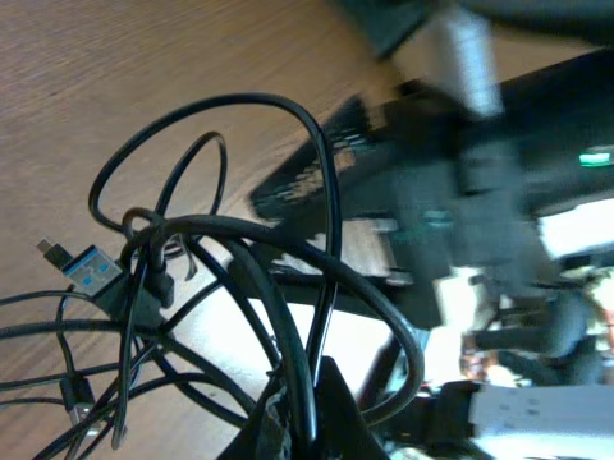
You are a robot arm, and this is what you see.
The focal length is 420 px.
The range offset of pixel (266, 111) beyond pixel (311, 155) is 13.3 inches.
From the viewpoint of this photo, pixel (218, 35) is 20.0 inches away.
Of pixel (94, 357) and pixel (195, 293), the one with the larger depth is pixel (195, 293).
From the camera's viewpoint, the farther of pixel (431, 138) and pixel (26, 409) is pixel (26, 409).
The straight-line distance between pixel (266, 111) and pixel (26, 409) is 15.7 inches.
